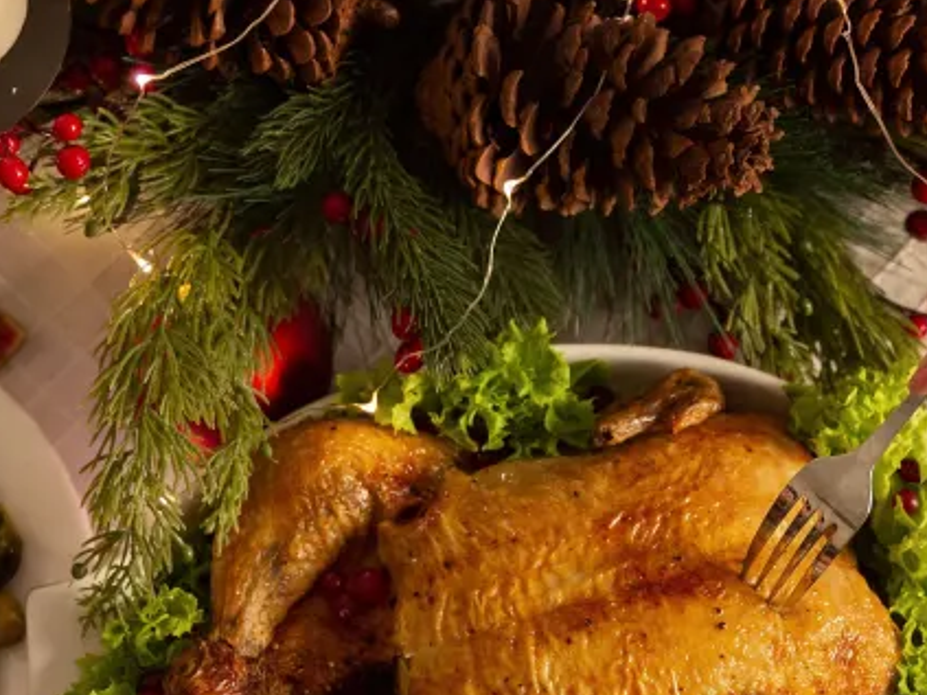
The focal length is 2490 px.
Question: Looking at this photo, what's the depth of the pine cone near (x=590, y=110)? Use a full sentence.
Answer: From the viewpoint of this photo, the pine cone near (x=590, y=110) is 29.2 inches away.

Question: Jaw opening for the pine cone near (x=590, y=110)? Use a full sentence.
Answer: The pine cone near (x=590, y=110) measures 2.4 inches across.

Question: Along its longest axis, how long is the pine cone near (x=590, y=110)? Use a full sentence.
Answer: The longest measurement of the pine cone near (x=590, y=110) is around 4.2 inches.

